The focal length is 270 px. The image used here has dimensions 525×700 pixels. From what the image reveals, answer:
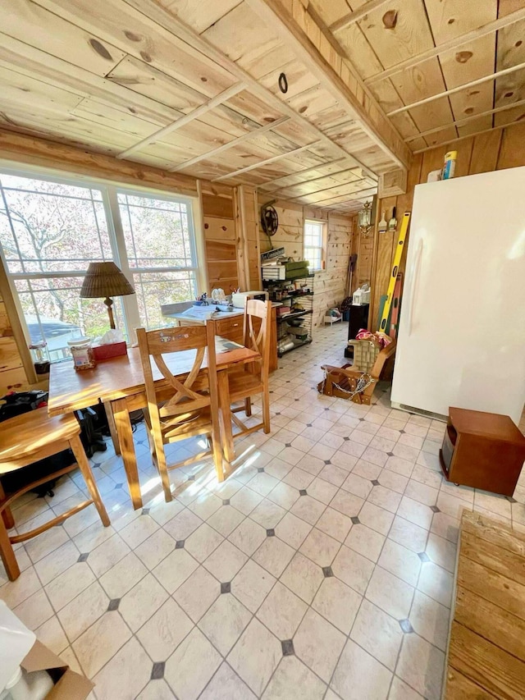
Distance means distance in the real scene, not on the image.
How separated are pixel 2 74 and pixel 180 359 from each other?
1.73m

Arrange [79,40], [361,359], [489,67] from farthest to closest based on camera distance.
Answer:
[361,359] > [489,67] > [79,40]

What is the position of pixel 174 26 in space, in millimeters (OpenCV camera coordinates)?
(-358, -1310, 1089)

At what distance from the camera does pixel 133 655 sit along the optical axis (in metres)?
1.05

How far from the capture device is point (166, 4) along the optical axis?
101 cm

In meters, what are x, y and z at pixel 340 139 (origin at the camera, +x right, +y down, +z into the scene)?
(0.63, -1.71, 2.18)

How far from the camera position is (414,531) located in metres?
1.49

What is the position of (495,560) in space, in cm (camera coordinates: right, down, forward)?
(100, 91, 116)

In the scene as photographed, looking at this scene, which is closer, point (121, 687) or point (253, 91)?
point (121, 687)

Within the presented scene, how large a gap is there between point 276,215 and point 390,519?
4.04 m

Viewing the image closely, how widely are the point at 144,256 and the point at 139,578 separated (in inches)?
106

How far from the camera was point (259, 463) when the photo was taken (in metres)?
2.02

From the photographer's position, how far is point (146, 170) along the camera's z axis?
2654mm

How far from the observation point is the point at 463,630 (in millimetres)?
950

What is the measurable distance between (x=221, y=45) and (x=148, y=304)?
87.4 inches

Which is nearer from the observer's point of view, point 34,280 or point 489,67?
point 489,67

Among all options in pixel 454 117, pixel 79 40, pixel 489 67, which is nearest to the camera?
pixel 79 40

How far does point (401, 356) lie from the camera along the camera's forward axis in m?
2.43

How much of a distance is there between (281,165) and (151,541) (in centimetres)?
337

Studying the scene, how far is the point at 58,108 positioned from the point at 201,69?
1017mm

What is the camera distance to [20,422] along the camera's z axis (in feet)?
5.05

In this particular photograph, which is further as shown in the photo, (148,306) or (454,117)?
(148,306)

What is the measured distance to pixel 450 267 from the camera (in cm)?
203
